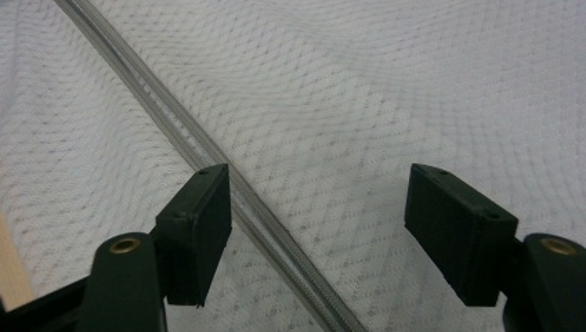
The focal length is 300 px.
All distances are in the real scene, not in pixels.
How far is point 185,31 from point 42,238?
0.134m

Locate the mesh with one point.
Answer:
(387,90)

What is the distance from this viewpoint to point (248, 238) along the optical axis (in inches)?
4.45

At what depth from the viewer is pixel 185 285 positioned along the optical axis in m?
0.069

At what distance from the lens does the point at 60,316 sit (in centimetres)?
6.1

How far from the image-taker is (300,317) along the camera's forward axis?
10.9cm

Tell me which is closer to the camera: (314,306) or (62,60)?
(314,306)

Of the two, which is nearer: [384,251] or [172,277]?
[172,277]

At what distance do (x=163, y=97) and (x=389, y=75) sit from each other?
0.120 m

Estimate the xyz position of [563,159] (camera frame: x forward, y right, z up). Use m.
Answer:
(0.126, 0.115, 0.003)

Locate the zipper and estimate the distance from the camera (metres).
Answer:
(208,148), 0.144 metres

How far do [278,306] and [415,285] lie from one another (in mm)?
52

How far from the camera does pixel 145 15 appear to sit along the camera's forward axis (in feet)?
0.624

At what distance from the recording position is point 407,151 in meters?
0.137

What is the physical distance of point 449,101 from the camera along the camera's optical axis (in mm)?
147

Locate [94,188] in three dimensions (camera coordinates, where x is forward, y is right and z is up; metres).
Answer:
(0.138, -0.092, -0.010)

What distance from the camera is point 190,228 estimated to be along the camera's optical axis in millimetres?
66

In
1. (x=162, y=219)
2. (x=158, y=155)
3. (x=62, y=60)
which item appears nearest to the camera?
(x=162, y=219)

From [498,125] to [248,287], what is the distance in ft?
0.432
